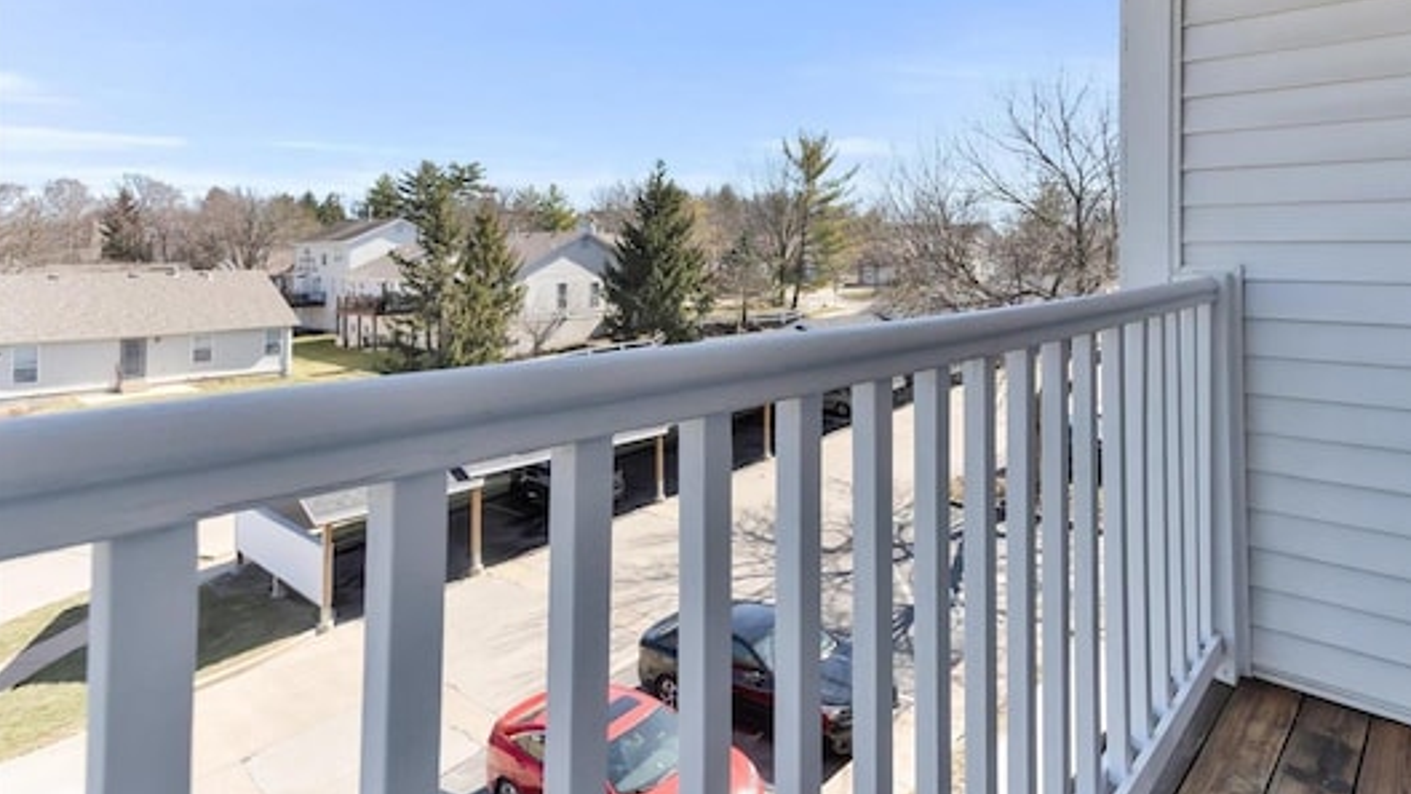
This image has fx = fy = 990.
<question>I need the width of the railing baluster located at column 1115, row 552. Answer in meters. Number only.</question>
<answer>0.04</answer>
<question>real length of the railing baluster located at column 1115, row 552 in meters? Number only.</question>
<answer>0.86</answer>
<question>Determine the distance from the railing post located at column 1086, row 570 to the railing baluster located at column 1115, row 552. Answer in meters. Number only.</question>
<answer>0.13</answer>
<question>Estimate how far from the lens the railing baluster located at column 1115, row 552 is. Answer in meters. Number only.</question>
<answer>1.89</answer>
